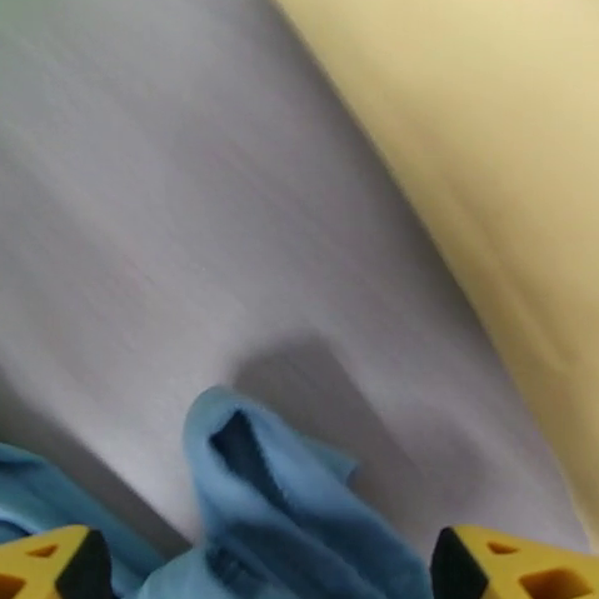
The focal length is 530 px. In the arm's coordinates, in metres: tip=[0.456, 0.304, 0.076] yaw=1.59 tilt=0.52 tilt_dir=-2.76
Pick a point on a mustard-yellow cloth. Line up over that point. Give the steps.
Mustard-yellow cloth: at (557, 186)
Where the gripper would land: (322, 487)
Error right in the image: about 0.057 m
Error up in the image: about 0.073 m
Image right, in the arm's axes = (cos(yaw), sin(yaw)) = (cos(1.59), sin(1.59)) = (-0.019, 1.000)
Image up, in the arm's axes = (-sin(yaw), cos(yaw)) = (-1.000, -0.019)
Move = error right * image right + error up * image up = 0.057 * (-0.019, 1.000) + 0.073 * (-1.000, -0.019) = (-0.074, 0.056) m
New position = tip + move = (0.456, 0.304) + (-0.074, 0.056) = (0.382, 0.360) m
Length of the move = sqrt((-0.074)^2 + 0.056^2) = 0.093 m
Lined up already (within 0.02 m)? 0.093 >= 0.02, so no
